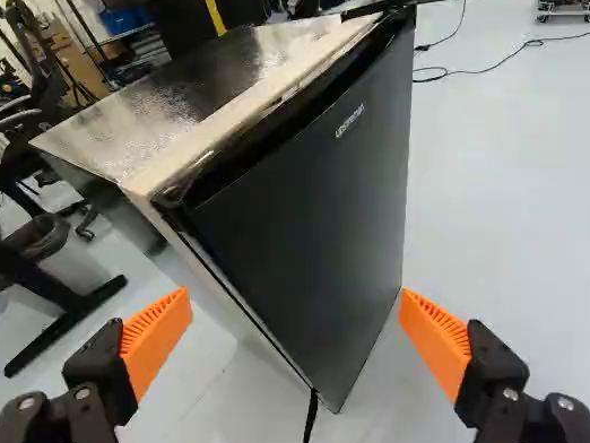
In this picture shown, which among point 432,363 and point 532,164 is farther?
point 532,164

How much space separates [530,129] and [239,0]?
4133 mm

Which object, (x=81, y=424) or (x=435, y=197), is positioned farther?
(x=435, y=197)

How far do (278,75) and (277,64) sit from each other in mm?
46

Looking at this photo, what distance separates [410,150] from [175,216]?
149.4cm

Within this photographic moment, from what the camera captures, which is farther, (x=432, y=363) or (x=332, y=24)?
(x=332, y=24)

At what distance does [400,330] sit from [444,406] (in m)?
0.22

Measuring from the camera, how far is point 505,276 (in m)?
0.87

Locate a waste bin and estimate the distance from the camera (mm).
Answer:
(54,244), 1060 mm

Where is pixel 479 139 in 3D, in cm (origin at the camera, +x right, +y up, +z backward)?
(95.3, 42.1, -139.2)

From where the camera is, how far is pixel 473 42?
2.33 meters

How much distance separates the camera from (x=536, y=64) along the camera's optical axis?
71.30 inches

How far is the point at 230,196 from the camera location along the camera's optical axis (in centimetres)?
22.3

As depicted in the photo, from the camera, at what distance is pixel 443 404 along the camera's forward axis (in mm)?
668

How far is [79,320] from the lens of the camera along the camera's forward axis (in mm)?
1156

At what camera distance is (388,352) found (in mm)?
786

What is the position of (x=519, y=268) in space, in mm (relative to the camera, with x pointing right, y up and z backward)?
(749, -157, -877)

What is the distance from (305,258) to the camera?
1.131 feet
